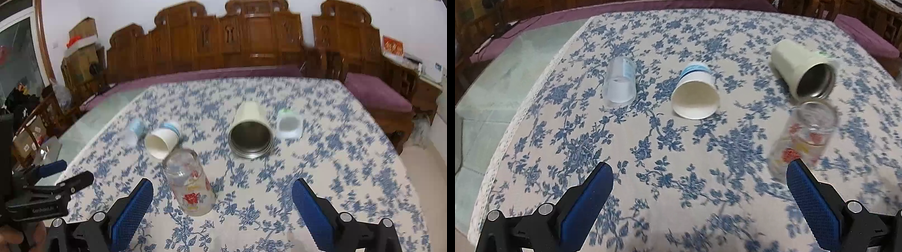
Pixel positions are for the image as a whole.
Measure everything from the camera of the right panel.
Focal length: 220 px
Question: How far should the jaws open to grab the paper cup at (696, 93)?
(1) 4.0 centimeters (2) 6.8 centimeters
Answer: (2) 6.8 centimeters

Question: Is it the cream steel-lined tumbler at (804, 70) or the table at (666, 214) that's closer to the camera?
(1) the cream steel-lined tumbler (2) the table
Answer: (2) the table

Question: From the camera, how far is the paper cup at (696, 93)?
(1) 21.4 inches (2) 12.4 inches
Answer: (2) 12.4 inches

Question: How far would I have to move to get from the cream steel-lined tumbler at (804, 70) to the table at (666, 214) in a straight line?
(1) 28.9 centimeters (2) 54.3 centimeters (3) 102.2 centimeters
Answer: (1) 28.9 centimeters

